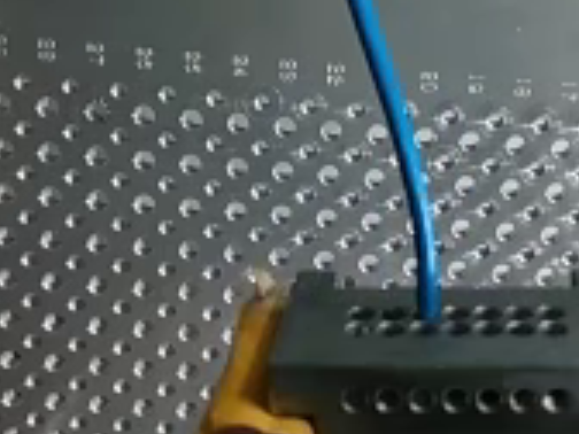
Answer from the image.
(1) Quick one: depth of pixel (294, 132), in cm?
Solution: 44.9 centimeters
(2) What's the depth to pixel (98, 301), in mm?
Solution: 487 millimeters
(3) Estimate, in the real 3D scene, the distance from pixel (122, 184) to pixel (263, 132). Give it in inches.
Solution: 2.7 inches
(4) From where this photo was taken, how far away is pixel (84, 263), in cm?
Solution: 48.2 centimeters
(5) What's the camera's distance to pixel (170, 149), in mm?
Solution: 458 millimeters
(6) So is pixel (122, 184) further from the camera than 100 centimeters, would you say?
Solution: no
